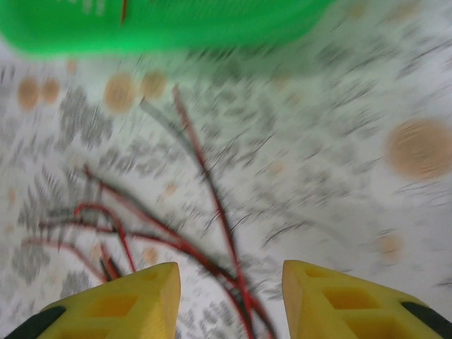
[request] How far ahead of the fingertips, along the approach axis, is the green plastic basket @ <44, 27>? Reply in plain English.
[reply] The forward offset of the green plastic basket @ <44, 27> from the gripper's fingertips along the tool axis is 16.1 centimetres.
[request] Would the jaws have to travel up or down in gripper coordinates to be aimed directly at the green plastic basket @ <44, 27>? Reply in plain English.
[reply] In gripper coordinates, the vertical direction toward the green plastic basket @ <44, 27> is up.
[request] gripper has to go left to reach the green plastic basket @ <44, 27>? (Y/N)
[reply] Y.
